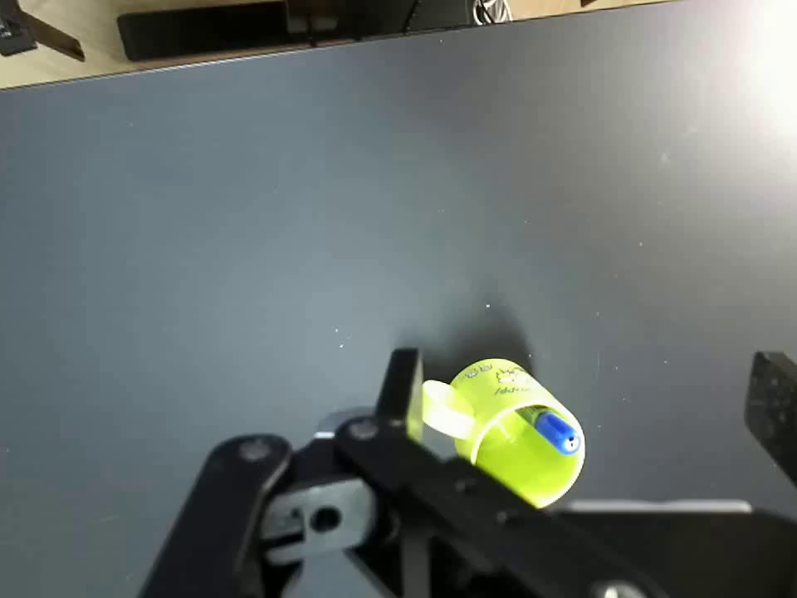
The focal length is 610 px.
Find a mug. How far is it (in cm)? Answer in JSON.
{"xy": [473, 404], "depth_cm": 45.1}
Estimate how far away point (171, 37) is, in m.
1.063
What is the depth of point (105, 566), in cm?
46.1
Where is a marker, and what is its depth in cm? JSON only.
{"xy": [547, 422], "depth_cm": 40.5}
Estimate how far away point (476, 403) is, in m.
0.446
